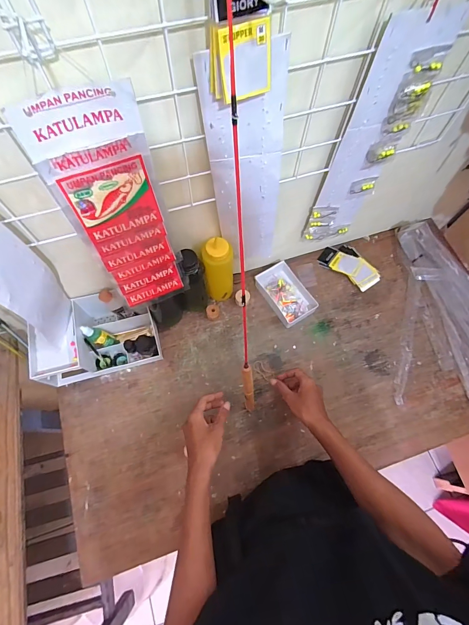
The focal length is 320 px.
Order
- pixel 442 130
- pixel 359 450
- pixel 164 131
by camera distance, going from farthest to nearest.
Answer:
pixel 359 450 → pixel 442 130 → pixel 164 131

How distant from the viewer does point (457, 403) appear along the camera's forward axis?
669 mm

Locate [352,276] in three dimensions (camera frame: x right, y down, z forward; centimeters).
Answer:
(27.7, -8.3, 75.7)

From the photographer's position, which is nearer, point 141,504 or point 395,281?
point 141,504

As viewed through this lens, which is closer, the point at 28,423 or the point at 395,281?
the point at 28,423

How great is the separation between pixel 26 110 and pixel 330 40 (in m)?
0.32

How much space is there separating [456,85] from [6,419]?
0.91 metres

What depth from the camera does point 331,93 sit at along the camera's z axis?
420 millimetres

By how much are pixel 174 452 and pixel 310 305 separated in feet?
1.40

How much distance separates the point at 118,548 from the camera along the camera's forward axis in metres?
0.57

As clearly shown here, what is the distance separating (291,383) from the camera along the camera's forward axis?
683mm

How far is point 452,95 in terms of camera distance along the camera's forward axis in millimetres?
487

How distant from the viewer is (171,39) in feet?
1.01

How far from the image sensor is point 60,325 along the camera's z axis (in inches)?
23.98

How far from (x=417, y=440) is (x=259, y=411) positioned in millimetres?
327

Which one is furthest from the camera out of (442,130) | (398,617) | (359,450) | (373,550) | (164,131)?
(359,450)

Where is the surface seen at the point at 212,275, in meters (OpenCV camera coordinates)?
(-0.045, -0.077, 0.664)

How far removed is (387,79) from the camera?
0.40 metres

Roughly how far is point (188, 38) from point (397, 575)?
0.53 metres

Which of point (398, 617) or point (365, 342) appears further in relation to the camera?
point (365, 342)

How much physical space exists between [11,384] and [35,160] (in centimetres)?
44.4

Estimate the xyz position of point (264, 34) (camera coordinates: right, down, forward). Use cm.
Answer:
(2.8, -25.7, 29.7)

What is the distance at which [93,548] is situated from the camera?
1.865 ft
